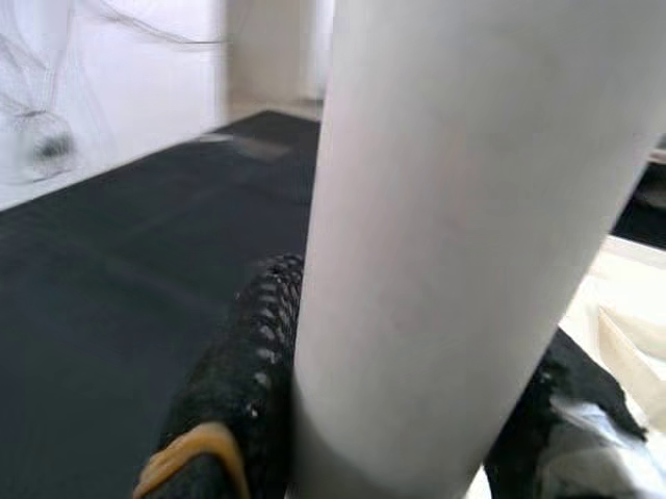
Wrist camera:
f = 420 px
### Could you estimate how far pixel (445, 34) is from the camera? Measure in inches.
1.8 inches

### Could you estimate how far pixel (279, 477) is from the camera? Measure in inches.
2.3 inches

### depth of pixel (409, 102)
Measure in inches.
1.9 inches

### Work out how far pixel (272, 362) is from the camera's viewpoint. Measure in inches.
2.3 inches

